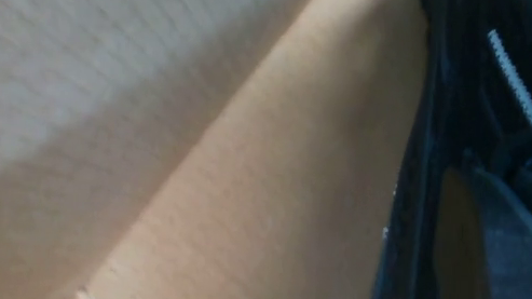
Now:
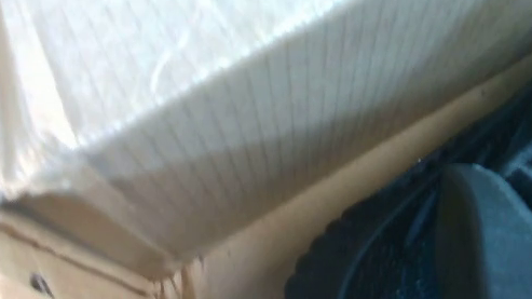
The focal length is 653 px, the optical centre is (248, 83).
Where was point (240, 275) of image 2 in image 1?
[129, 291]
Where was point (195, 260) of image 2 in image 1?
[79, 293]
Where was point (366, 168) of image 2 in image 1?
[234, 119]
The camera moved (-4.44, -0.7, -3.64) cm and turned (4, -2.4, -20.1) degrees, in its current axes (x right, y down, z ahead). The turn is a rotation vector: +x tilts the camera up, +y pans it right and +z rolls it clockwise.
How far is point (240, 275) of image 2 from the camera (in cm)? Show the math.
Match in image 1: (129, 291)
Lens distortion: small
Corrected for the turn = (129, 291) rotated by (-4, 2.4, 20.1) degrees = (81, 289)
Parallax in x = 81 − 240 = -159 px
Pixels from centre = 81 − 248 = -167 px
Depth = (focal length × move right − pixels from centre × move ahead) ÷ parallax = (653 × (-4.44) − (-167) × (-3.64)) ÷ (-159) = (-2899.32 − 607.88) ÷ (-159) = -3507.2 ÷ (-159) = 22.1 cm
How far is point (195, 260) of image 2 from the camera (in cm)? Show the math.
Match in image 1: (79, 293)
Lens distortion: small
Corrected for the turn = (79, 293) rotated by (-4, 2.4, 20.1) degrees = (34, 273)
Parallax in x = 34 − 195 = -161 px
Pixels from centre = 34 − 248 = -214 px
Depth = (focal length × move right − pixels from centre × move ahead) ÷ parallax = (653 × (-4.44) − (-214) × (-3.64)) ÷ (-161) = (-2899.32 − 778.96) ÷ (-161) = -3678.28 ÷ (-161) = 22.8 cm
